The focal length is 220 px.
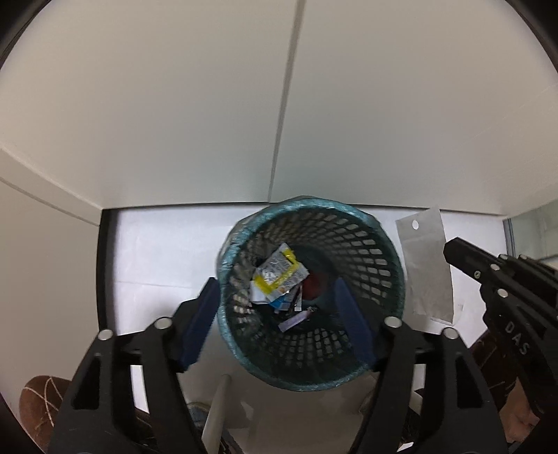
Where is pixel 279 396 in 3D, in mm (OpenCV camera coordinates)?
(6, 464, 469)

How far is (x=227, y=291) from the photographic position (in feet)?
0.910

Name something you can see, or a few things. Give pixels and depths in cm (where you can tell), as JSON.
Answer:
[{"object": "floor", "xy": [157, 251], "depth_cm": 51.2}, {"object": "flat bag", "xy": [427, 272]}, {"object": "wall", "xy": [209, 104], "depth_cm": 19.6}, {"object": "wastebasket", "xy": [310, 297], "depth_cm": 47.4}]

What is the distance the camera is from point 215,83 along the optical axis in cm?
16.7

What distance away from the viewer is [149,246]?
0.513 m

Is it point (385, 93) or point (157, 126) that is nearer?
point (385, 93)

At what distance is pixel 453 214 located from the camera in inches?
23.71

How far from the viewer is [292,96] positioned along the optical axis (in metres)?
0.190

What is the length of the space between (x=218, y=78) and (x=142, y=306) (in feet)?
1.868

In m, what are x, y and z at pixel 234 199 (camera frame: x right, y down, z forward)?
(-0.098, -0.068, 0.484)

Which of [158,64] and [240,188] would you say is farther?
[240,188]

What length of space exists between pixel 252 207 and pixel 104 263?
1.552ft

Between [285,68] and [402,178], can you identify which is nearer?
[285,68]

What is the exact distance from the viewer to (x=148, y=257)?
508 mm

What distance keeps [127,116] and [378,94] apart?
0.937ft

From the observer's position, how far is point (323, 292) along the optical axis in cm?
47.6

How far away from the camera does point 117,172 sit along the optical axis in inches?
12.49

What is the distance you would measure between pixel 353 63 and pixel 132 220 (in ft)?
2.063
